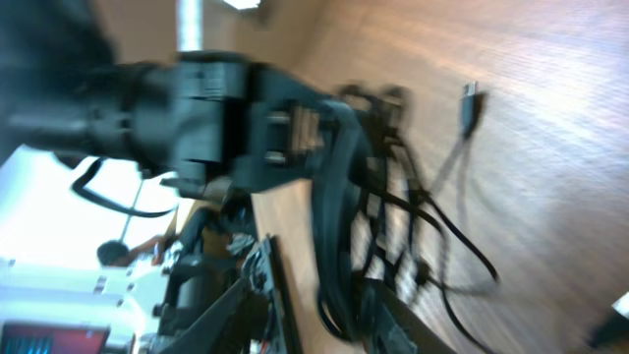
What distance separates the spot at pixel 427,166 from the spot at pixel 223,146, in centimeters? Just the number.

22.5

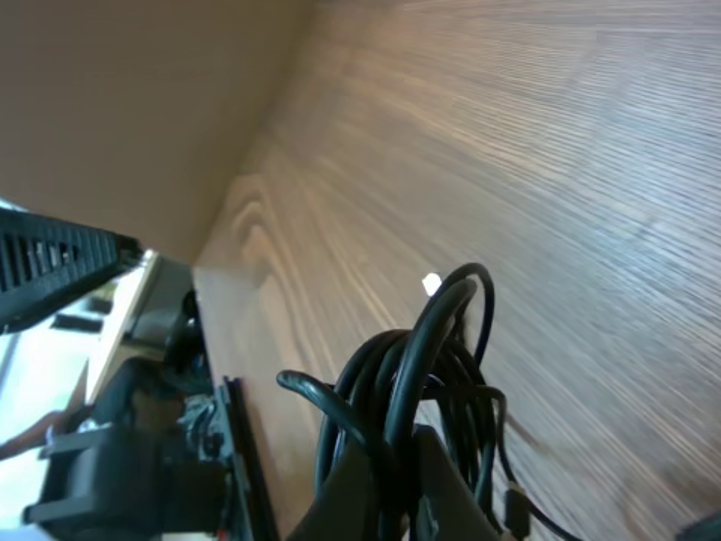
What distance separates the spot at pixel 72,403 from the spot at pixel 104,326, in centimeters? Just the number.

58.1

